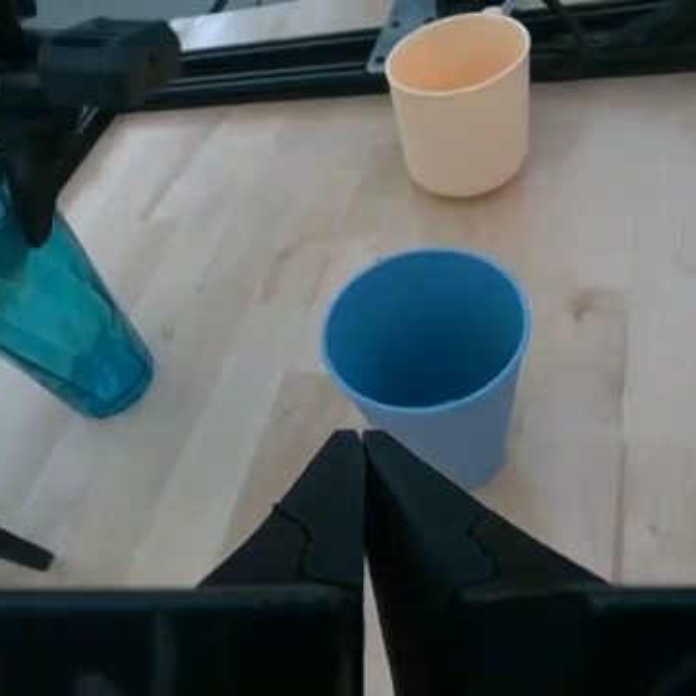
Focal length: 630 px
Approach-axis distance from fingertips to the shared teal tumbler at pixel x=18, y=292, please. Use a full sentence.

Ignoring sideways offset, the shared teal tumbler at pixel x=18, y=292 is ahead of the fingertips along the tool axis by 8.2 in.

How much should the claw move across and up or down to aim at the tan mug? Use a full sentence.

To center the tan mug on the tool axis, the gripper moves 3.6 in to the right and 3.7 in up.

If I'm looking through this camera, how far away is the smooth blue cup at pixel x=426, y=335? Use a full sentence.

The smooth blue cup at pixel x=426, y=335 is at a depth of 11.8 in.

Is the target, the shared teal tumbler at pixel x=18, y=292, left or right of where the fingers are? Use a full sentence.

Measured against the claw, the shared teal tumbler at pixel x=18, y=292 lies left.

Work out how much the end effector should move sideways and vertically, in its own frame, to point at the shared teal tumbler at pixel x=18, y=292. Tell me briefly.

Shift 6.1 in to the left and 0.9 in down.

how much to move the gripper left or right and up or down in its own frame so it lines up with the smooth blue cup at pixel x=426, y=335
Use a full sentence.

The gripper should go 1.9 in to the right and 1.5 in down.

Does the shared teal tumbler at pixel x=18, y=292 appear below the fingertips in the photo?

No.

